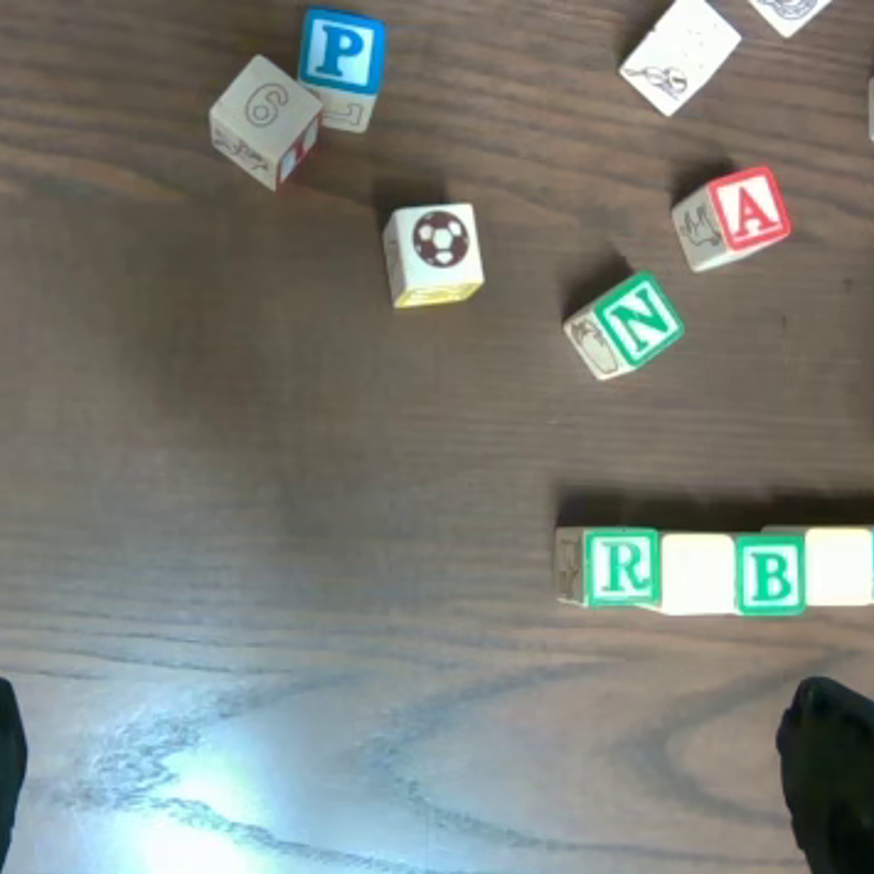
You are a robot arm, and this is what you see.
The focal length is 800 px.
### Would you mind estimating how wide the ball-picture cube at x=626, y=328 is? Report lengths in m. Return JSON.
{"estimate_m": 0.039}

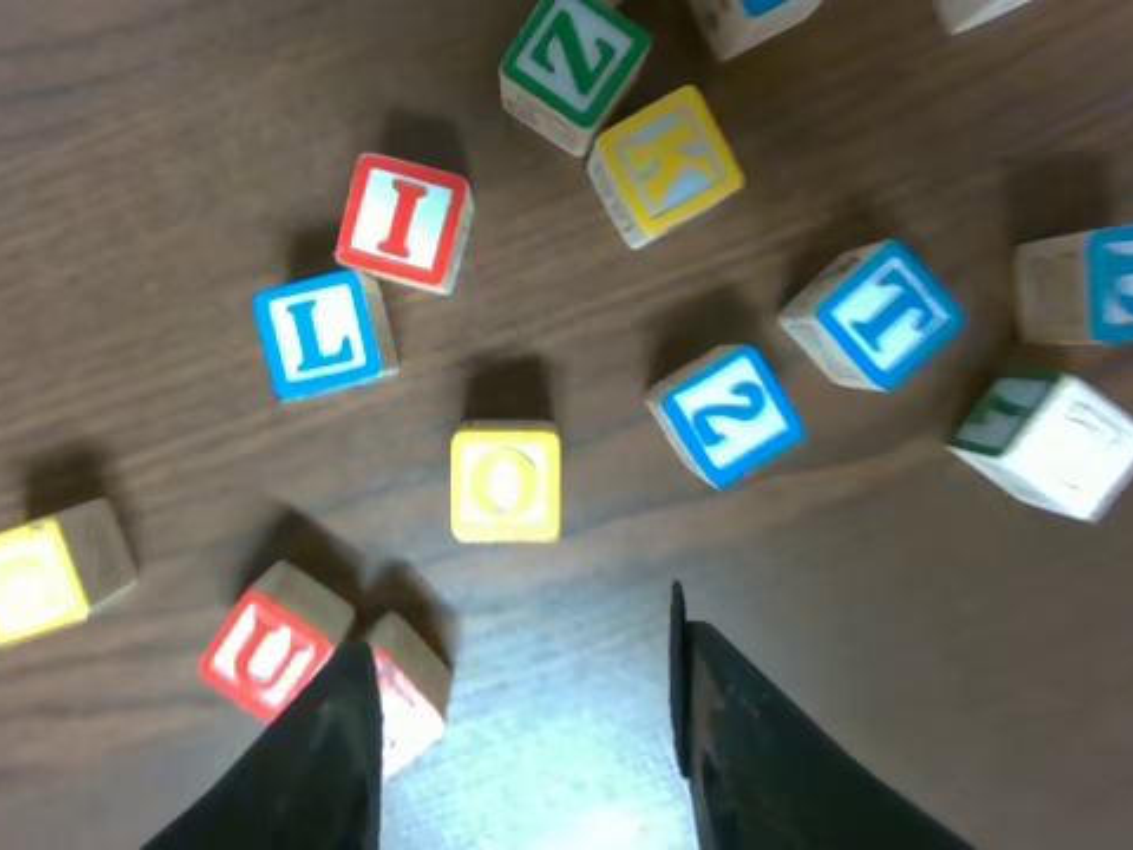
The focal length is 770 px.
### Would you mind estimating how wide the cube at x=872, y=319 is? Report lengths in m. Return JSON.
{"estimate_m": 0.038}

